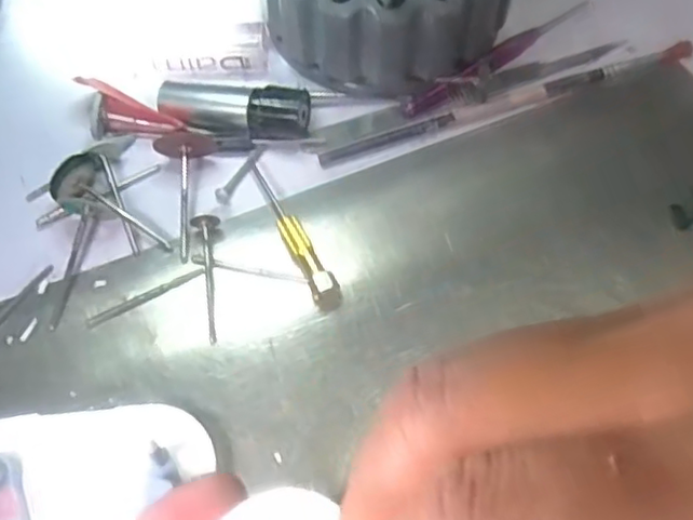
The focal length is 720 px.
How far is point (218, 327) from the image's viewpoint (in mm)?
247

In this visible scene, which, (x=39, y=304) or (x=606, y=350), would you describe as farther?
(x=39, y=304)

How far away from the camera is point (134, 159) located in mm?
282

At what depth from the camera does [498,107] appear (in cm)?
28.8

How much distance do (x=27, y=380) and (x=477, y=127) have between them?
7.45 inches

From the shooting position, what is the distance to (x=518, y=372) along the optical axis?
0.371 ft

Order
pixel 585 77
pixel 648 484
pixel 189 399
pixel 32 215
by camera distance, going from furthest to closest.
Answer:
pixel 585 77 > pixel 32 215 > pixel 189 399 > pixel 648 484

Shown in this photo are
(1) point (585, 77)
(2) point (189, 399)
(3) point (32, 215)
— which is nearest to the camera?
(2) point (189, 399)

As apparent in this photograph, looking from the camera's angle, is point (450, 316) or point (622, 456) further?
point (450, 316)

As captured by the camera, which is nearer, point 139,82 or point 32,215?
point 32,215

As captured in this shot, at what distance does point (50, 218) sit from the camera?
26.6cm

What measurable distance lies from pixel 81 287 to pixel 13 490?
2.94 inches

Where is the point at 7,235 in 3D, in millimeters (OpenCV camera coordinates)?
(-128, -9, 264)

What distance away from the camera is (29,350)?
24.3cm

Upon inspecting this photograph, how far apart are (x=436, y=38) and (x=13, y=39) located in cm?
18.8

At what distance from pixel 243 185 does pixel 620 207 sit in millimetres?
138

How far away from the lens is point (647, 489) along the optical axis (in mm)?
92

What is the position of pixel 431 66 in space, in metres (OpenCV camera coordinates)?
(0.033, -0.075, 0.282)

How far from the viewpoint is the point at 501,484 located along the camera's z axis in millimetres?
99

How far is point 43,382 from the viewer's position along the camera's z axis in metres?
0.237

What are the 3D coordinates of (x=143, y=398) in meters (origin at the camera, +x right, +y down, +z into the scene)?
(-0.067, 0.045, 0.234)

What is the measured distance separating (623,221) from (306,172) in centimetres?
11.6

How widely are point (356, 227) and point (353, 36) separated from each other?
71 mm
